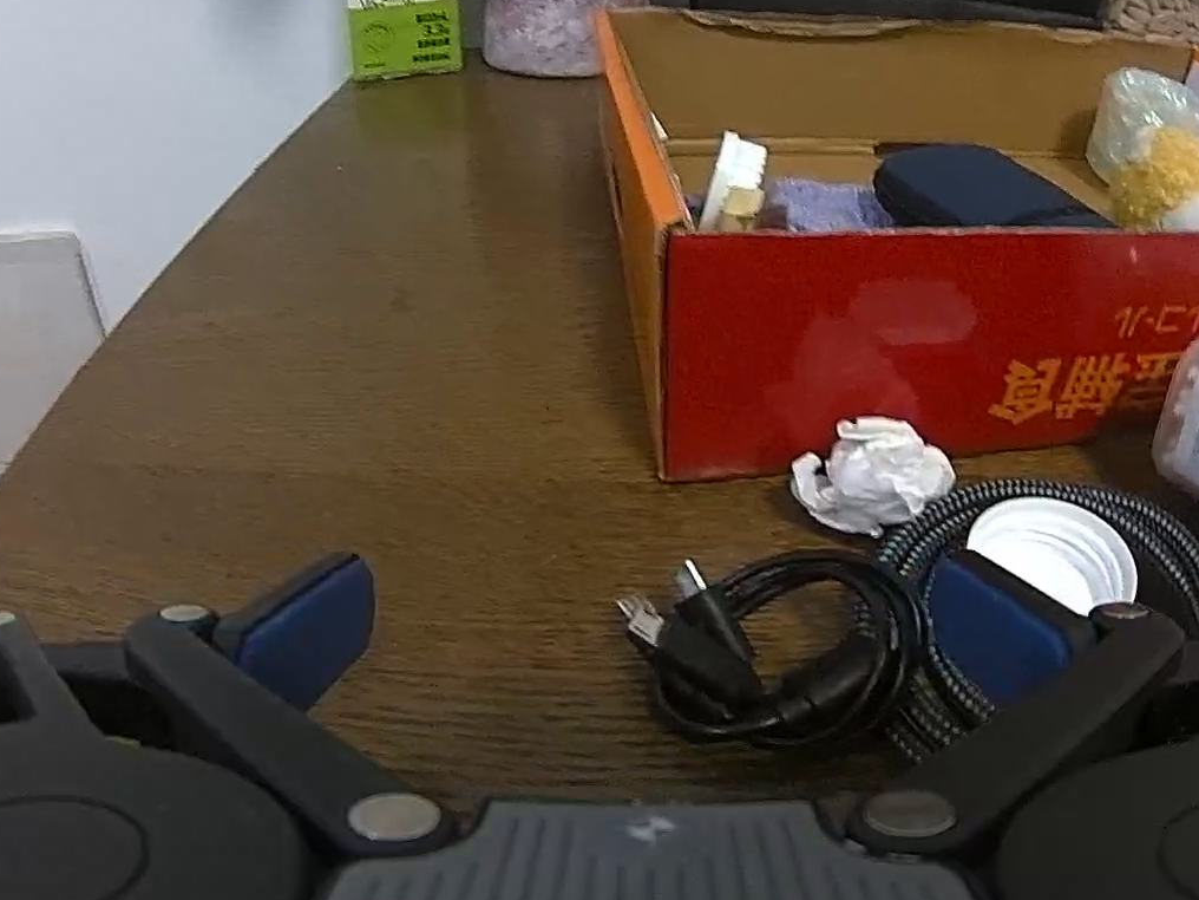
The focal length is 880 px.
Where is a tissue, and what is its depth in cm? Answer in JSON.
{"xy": [882, 476], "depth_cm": 19.0}
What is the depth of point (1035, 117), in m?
0.42
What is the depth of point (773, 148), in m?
0.41
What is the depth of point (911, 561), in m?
0.18
